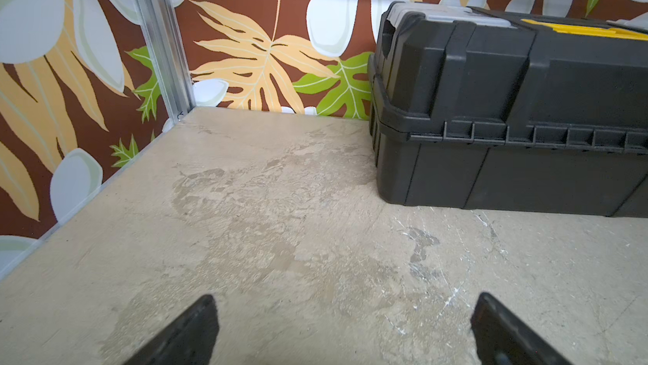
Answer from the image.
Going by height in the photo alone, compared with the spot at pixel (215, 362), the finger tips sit higher.
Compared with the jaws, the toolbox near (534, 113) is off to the right.
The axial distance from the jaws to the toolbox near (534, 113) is 168 millimetres.
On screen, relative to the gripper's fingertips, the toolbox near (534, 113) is higher.
